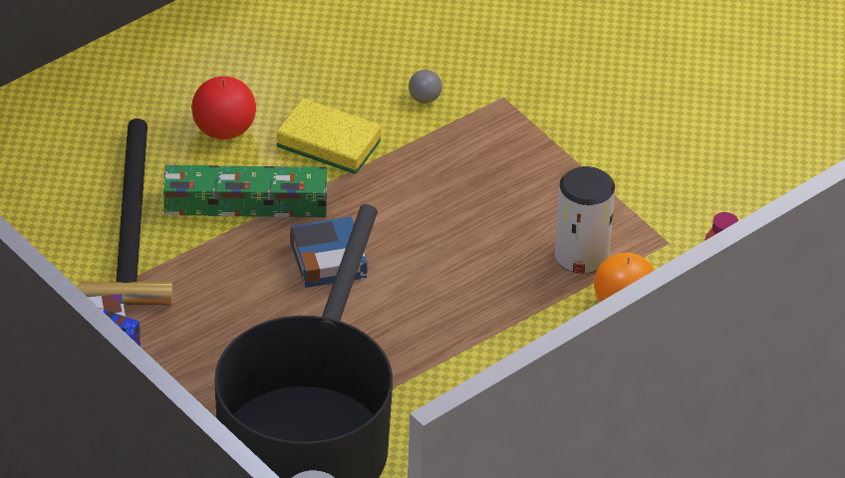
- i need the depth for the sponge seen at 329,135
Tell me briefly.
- Roughly 4.49 metres.
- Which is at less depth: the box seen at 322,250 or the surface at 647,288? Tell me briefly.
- The surface at 647,288 is closer.
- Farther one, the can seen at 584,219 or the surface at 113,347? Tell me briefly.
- The can seen at 584,219 is deeper.
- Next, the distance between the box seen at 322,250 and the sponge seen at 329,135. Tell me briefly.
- roughly 0.21 metres
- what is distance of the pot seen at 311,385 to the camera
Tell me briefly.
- Maybe 4.21 metres.
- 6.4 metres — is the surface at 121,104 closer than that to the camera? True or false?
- True.
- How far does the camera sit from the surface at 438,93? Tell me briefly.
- Its depth is about 4.56 metres.
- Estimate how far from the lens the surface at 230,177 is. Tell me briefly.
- About 4.41 metres from the camera.
